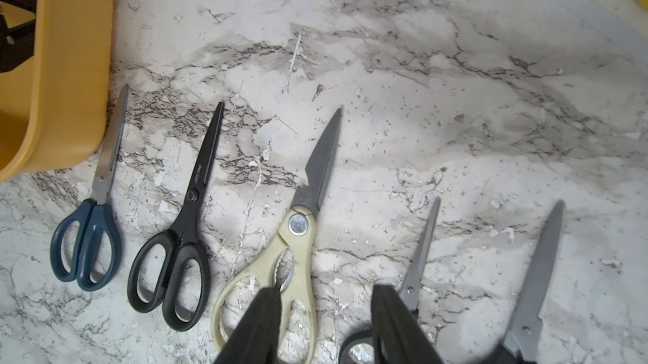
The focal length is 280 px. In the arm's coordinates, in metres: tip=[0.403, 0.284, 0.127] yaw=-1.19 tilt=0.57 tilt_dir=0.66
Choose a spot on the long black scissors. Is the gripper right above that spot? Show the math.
Long black scissors: pixel (193, 179)
Spot straight below the gripper: (346, 232)
Offset right in the image ≈ -0.126 m
Offset up in the image ≈ 0.035 m
Image right, in the arm's axes = (cos(yaw), sin(yaw)) = (cos(-1.19), sin(-1.19)) = (0.372, -0.928)
Image up, in the arm's axes = (-sin(yaw), cos(yaw)) = (0.928, 0.372)
Move = offset right × image right + offset up × image up = -0.126 × (0.372, -0.928) + 0.035 × (0.928, 0.372) = (-0.014, 0.130) m
Goal = tip + move = (0.403, 0.284) + (-0.014, 0.130) = (0.389, 0.414) m
Length of the move = √((-0.014)² + 0.130²) = 0.131 m
Lined up (within 0.02 m)? 0.131 ≥ 0.02, so no
